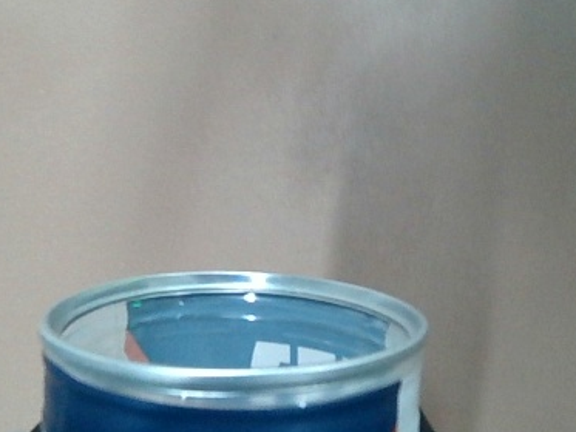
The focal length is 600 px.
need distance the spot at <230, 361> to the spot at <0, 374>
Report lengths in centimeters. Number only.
25.0
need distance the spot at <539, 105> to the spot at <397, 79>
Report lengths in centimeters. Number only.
7.8
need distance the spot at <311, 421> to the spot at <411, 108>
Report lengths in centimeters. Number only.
26.4
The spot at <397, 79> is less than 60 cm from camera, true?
Yes.
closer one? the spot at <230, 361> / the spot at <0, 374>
spot at <230, 361>
